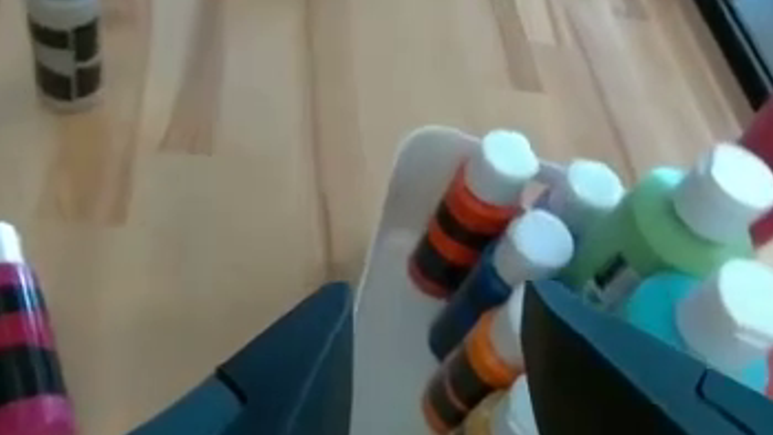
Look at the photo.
If I exchange the positions of the pink paint bottle at (23, 411) and the white cap at (725, 193), which way does the white cap at (725, 193) travel in this photo, right or left?
=> Left
To push the pink paint bottle at (23, 411) off the nearer of the photo's left and right edges, which side of it do I poke, left or right?
=> Right
